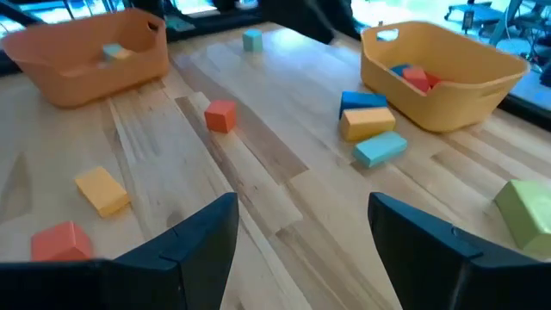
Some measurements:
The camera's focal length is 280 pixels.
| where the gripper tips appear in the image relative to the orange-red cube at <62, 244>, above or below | above |
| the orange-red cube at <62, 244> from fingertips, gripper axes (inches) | left 7.2, down 3.4, forward 3.3 |
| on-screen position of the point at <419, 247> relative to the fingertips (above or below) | below |
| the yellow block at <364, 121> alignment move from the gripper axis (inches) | right 3.6, down 1.0 |
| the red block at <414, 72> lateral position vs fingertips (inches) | right 7.7 |
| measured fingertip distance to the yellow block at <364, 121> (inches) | 10.2 |
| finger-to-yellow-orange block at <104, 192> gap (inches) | 9.8 |
